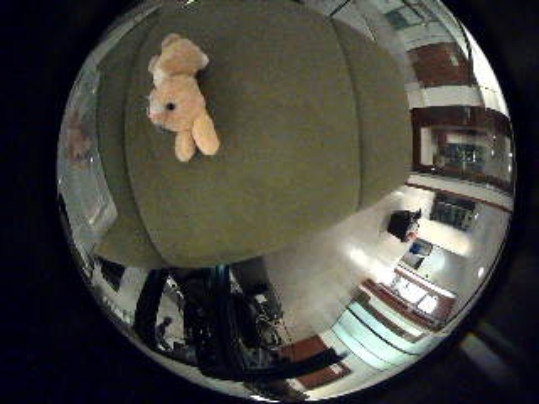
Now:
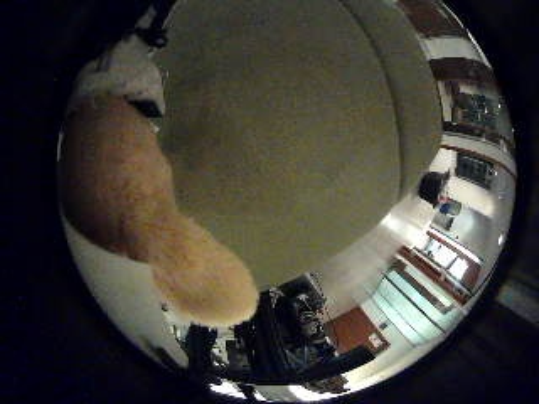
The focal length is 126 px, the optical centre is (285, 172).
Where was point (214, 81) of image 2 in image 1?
[248, 84]
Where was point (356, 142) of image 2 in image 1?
[321, 146]
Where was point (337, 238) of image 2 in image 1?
[299, 220]
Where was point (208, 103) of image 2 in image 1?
[240, 94]
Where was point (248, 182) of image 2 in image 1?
[247, 147]
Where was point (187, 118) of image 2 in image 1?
[225, 97]
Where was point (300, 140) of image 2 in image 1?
[285, 133]
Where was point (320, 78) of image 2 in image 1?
[307, 102]
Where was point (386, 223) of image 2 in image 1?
[351, 253]
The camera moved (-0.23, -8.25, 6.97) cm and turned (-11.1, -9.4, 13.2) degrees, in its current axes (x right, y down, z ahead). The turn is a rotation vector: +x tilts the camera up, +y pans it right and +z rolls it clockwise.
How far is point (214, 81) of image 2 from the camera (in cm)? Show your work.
In image 1: (248, 84)
Lens distortion: too large to triangulate
Estimated depth ≈ 10.1 cm
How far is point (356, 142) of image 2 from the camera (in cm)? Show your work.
In image 1: (321, 146)
Lens distortion: too large to triangulate
Estimated depth ≈ 16.5 cm
